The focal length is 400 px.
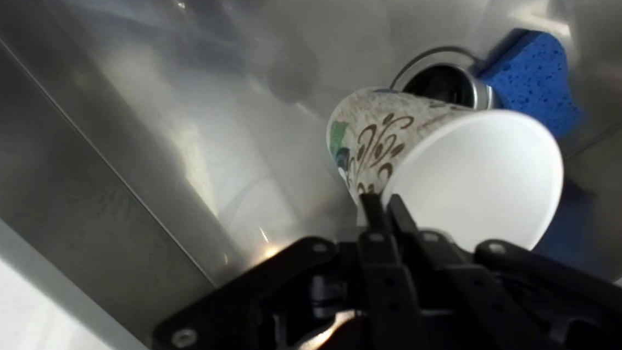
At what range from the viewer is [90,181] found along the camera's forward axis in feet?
0.93

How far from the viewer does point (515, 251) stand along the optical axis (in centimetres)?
11.9

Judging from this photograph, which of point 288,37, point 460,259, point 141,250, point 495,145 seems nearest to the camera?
point 460,259

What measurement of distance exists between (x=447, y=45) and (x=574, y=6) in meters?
0.13

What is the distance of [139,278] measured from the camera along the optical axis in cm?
27.0

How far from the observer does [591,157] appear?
1.523 ft

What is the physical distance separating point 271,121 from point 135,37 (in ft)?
0.41

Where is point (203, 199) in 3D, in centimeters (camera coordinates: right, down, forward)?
(-9.8, 2.2, 36.5)

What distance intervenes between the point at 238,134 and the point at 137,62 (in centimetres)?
9.6

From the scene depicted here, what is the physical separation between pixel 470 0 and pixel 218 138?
253 millimetres

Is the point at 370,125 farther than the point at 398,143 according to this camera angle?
Yes

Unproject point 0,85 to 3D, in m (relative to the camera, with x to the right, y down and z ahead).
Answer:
(-0.190, -0.055, 0.245)

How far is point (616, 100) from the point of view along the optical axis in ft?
1.48

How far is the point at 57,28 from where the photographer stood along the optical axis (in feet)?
0.93

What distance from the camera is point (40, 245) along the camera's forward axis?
19.4cm

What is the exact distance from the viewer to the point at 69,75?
0.30 meters

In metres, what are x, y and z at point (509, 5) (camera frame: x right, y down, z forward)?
(0.181, -0.155, 0.373)

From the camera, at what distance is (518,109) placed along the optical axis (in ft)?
1.30

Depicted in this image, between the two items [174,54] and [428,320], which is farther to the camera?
[174,54]

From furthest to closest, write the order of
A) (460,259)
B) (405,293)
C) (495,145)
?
(495,145), (460,259), (405,293)

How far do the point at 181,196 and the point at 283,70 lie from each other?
5.65 inches

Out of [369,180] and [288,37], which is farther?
[288,37]
